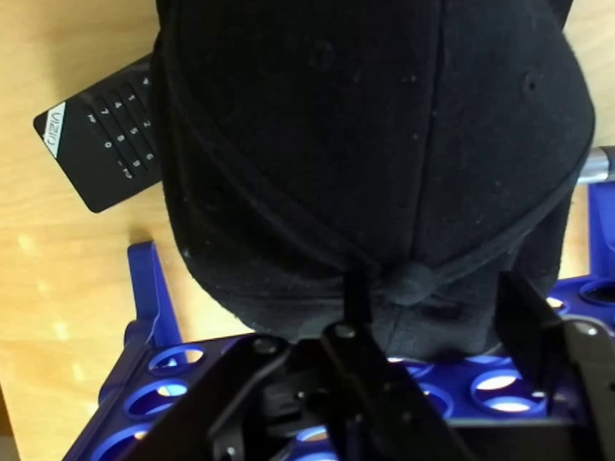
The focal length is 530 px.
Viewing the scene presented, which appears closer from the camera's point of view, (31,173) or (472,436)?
(472,436)

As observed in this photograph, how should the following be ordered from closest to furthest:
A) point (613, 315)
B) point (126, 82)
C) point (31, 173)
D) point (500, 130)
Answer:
point (500, 130)
point (613, 315)
point (126, 82)
point (31, 173)

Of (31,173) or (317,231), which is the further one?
(31,173)

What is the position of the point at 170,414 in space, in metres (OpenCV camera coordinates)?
(-0.025, 0.034, 0.097)

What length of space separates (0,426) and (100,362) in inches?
46.32

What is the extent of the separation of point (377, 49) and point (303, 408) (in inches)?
3.91

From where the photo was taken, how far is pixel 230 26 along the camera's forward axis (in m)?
0.167

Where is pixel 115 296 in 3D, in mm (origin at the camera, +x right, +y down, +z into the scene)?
(-115, 40, 324)

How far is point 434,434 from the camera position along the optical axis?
0.265 ft

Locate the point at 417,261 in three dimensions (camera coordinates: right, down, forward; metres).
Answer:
(0.034, 0.010, 0.159)

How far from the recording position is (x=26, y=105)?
29.3cm

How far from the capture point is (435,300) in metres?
0.170

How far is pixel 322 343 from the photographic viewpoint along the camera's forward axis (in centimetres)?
12.0

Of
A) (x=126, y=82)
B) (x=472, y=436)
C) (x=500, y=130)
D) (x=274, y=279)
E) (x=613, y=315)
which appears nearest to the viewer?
(x=472, y=436)

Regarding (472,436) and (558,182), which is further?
(558,182)

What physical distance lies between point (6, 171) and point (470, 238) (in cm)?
26.3

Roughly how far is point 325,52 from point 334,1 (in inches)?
0.61

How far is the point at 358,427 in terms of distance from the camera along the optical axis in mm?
87

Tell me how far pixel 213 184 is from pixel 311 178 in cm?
3.8

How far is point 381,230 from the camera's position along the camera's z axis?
0.157m

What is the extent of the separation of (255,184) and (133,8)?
166 millimetres

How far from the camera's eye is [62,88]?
29.0cm

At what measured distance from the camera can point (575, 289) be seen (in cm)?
25.2
